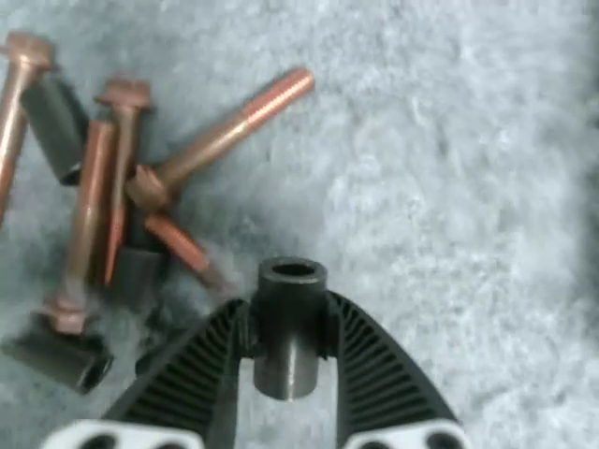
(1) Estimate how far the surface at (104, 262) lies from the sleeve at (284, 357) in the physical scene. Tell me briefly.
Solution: 8.0 centimeters
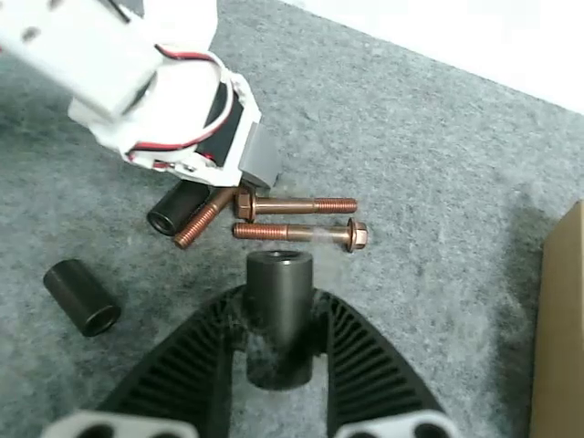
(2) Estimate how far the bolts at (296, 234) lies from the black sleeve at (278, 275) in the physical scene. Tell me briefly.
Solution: 12.4 centimeters
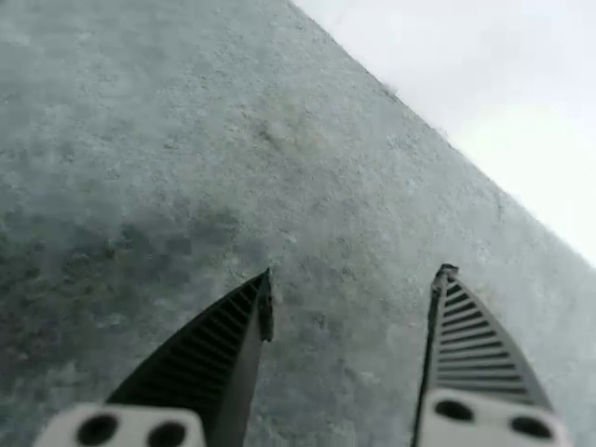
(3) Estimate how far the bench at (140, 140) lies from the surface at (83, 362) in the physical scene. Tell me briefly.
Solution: 11.4 centimeters
